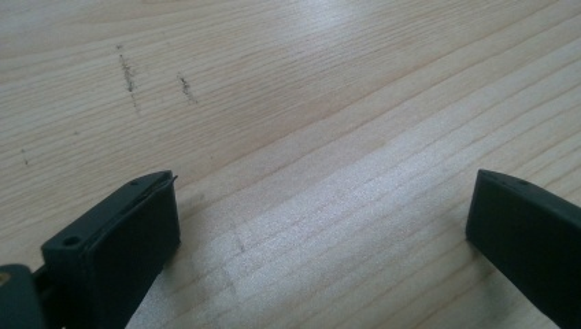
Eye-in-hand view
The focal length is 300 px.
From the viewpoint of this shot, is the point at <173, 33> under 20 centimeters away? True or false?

true

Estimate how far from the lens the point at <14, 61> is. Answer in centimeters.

The distance from the camera to the point at <14, 61> is 13.1 centimeters.

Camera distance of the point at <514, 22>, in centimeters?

The estimated depth of the point at <514, 22> from the camera is 14.0 centimeters.

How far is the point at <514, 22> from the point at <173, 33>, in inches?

The 3D distance between the point at <514, 22> and the point at <173, 33> comes to 6.3 inches.

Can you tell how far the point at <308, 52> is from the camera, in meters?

In this image, the depth of the point at <308, 52> is roughly 0.132 meters.

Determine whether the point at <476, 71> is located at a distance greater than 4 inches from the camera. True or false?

true

